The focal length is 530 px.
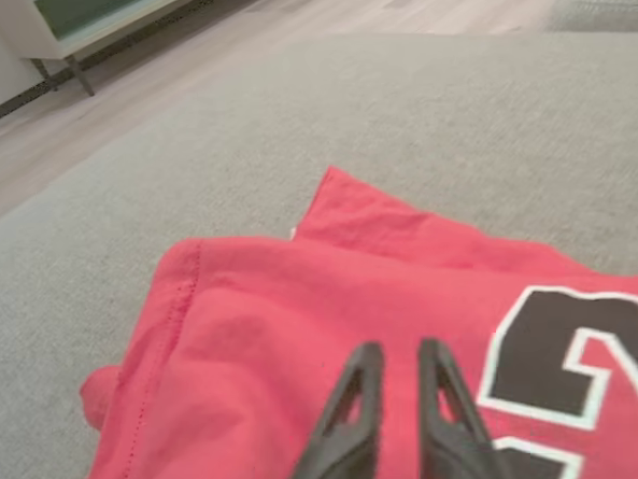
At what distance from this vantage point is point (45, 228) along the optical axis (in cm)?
38.5

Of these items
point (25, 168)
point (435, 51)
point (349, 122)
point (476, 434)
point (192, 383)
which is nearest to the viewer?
point (476, 434)

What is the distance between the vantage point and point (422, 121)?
1.021 ft

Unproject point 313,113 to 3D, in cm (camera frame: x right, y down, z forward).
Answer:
(-0.2, -8.3, 37.2)

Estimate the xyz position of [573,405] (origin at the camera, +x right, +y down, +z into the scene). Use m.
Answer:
(0.056, 0.036, 0.107)

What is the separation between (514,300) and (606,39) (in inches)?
11.07

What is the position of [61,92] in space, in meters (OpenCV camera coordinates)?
(-0.959, -0.545, 2.236)

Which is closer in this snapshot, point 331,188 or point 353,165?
point 331,188

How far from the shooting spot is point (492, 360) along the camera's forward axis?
126 millimetres

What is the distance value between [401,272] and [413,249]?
0.032 m

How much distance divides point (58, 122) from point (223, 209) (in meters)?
1.851

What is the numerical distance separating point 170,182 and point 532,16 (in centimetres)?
138.4

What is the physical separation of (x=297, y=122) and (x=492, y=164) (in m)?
0.156

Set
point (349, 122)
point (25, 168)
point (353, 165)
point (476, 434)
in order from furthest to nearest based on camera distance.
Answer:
point (25, 168) → point (349, 122) → point (353, 165) → point (476, 434)

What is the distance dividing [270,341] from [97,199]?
268 mm

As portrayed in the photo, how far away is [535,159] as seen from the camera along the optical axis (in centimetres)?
24.2

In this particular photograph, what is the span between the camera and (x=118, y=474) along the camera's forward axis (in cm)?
16.2

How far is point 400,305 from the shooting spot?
15.6 cm

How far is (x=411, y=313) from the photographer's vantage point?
0.498ft

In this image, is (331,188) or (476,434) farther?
(331,188)

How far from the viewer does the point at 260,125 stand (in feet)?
1.277

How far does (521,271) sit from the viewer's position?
167 mm

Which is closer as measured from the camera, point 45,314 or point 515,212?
point 515,212
